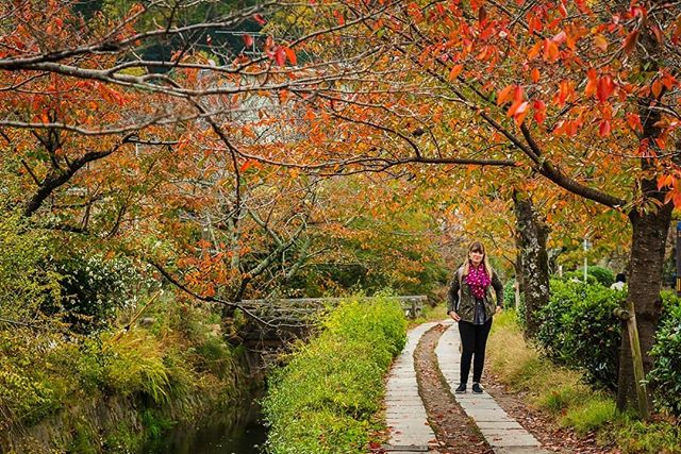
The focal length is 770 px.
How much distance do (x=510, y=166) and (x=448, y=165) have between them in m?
1.07

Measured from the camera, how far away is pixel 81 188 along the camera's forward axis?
9.98 metres

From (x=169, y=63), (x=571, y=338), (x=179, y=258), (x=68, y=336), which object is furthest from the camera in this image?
(x=179, y=258)

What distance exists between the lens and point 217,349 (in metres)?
16.2

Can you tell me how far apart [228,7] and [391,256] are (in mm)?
21972

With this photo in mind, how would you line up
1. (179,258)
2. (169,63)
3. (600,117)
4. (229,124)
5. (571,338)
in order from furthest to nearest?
(179,258), (571,338), (229,124), (600,117), (169,63)

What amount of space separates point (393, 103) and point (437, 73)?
579 mm

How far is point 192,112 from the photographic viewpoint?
3.44 metres

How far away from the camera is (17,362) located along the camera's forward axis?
327 inches

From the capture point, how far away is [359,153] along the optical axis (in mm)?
7062

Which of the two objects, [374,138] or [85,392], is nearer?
[374,138]

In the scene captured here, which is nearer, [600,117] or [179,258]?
[600,117]

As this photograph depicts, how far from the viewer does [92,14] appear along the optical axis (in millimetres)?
8102

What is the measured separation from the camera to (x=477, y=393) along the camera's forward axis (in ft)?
31.0

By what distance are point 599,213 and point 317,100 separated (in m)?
3.54

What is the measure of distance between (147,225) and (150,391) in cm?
307

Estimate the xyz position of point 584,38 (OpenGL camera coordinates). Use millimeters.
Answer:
(1772, 1366, -5562)

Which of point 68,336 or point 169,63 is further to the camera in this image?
point 68,336

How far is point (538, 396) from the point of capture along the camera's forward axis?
9.04 meters

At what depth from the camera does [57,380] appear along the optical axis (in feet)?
32.3

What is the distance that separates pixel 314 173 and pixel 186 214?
9633 millimetres

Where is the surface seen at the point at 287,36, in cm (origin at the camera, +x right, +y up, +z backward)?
(-41, 147, -592)

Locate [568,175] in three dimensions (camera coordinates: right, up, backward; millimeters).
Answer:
(2037, 456, -6844)
